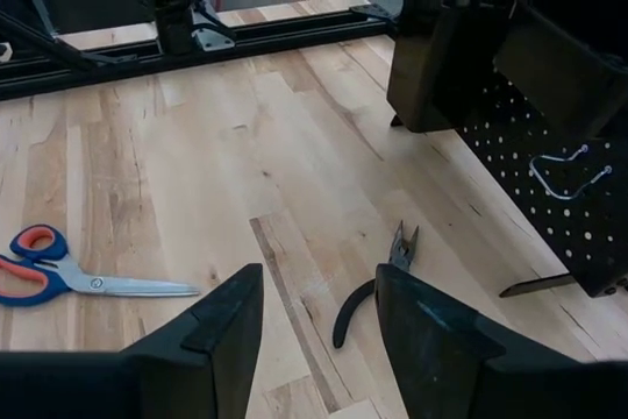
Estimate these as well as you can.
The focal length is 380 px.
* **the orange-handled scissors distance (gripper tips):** 0.33 meters
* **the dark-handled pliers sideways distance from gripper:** 0.10 meters to the right
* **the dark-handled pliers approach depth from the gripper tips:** 0.23 meters
